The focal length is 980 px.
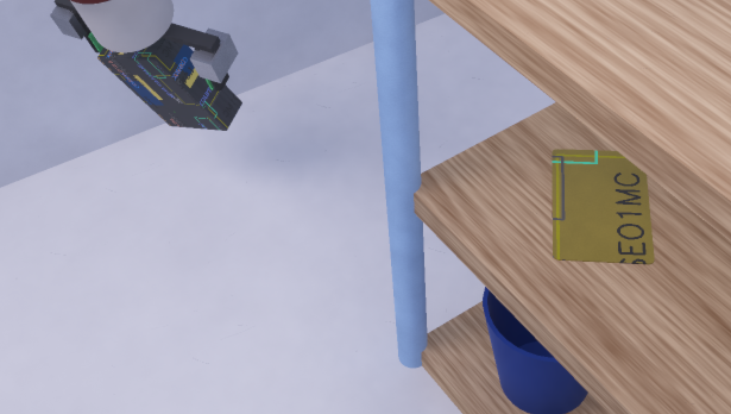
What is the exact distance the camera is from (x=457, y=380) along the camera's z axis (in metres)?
0.677

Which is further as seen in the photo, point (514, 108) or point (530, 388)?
point (514, 108)

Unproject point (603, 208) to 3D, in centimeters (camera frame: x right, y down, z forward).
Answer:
(13.4, 0.1, 55.5)

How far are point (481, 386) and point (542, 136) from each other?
0.184 m

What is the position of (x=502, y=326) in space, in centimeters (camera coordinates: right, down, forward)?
(9.2, 8.0, 65.8)

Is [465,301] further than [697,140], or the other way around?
[465,301]

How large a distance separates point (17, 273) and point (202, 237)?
151 mm

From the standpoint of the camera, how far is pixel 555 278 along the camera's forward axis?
0.524 meters

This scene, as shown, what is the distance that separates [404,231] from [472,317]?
0.471 ft

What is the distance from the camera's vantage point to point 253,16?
2.877 ft

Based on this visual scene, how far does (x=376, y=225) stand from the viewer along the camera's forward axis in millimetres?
802

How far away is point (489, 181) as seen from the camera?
57.7 cm

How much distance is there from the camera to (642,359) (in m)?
0.486

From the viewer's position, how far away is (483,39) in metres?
0.428

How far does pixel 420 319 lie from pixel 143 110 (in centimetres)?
36.1

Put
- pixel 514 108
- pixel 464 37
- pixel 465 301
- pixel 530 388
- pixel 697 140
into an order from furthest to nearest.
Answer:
pixel 464 37
pixel 514 108
pixel 465 301
pixel 530 388
pixel 697 140

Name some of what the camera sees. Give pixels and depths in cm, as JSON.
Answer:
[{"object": "card", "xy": [600, 208], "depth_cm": 55.5}, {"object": "box", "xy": [172, 86], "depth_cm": 70.4}]

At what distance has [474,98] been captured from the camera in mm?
899
